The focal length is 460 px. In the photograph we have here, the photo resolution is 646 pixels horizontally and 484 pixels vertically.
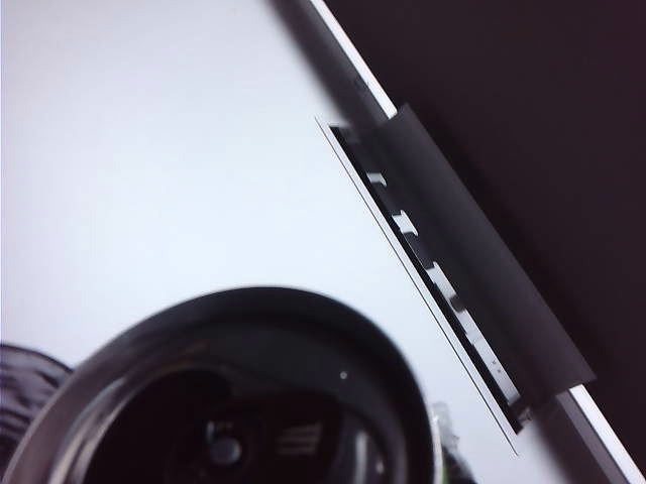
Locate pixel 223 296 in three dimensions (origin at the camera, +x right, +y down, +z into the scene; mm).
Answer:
(-17, 9, 75)

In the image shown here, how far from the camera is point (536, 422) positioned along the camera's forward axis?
1.451ft

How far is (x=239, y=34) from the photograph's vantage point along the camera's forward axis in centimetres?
53.0

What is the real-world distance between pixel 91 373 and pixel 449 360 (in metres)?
0.390

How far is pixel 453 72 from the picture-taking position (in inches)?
21.08

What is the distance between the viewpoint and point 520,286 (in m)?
0.482

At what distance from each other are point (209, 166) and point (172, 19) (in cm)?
19.5

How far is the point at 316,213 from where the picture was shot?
0.424 meters

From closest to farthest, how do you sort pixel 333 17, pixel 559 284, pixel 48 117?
pixel 48 117 → pixel 559 284 → pixel 333 17

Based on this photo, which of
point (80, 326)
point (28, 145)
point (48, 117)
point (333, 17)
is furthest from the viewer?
point (333, 17)

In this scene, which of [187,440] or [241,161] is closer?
[187,440]

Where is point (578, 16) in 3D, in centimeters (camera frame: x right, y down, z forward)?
(23.9, -21.4, 43.9)

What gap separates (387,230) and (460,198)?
0.105 metres

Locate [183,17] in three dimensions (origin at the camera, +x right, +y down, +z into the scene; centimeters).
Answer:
(-15.1, -23.2, 47.9)

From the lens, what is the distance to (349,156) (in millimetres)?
515

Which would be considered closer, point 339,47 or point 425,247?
point 425,247

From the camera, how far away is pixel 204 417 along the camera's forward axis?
0.214 feet

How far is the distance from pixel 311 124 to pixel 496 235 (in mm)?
235

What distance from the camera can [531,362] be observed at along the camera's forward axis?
1.580 feet

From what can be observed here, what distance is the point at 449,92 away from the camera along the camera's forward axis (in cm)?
54.3

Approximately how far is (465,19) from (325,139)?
0.682 feet

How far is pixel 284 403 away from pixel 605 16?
50.2cm

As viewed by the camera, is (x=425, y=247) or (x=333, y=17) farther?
(x=333, y=17)
